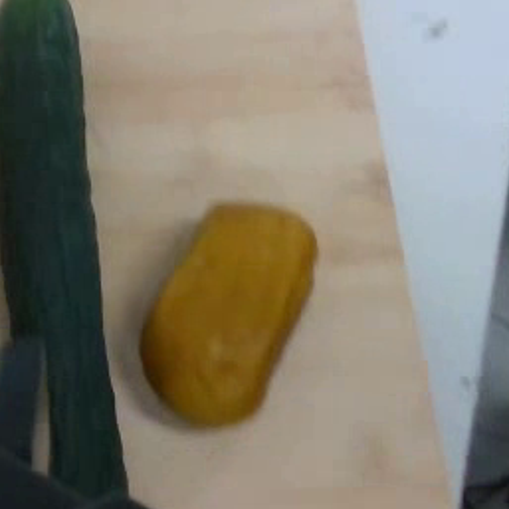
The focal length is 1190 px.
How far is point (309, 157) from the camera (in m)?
0.53
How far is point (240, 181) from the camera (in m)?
0.52
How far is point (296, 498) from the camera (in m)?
0.46
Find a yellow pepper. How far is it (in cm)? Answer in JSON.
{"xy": [222, 317], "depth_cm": 44.1}
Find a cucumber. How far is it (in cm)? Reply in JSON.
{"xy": [46, 228], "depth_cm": 46.6}
